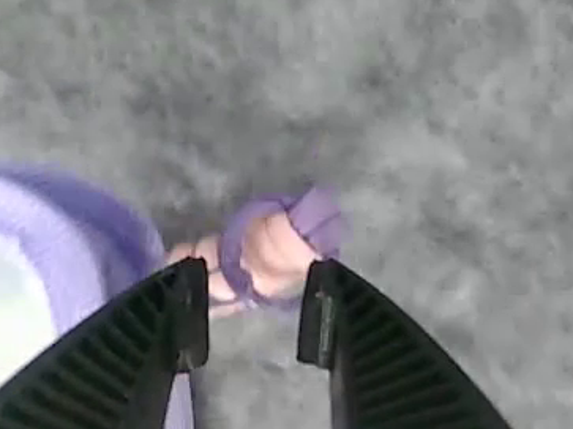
the spot at (570, 246) camera depth = 0.156 metres
farther of the spot at (198, 79) and the spot at (491, 420) = The spot at (198, 79)
the spot at (35, 111) distance from the spot at (7, 33) = 0.016 metres
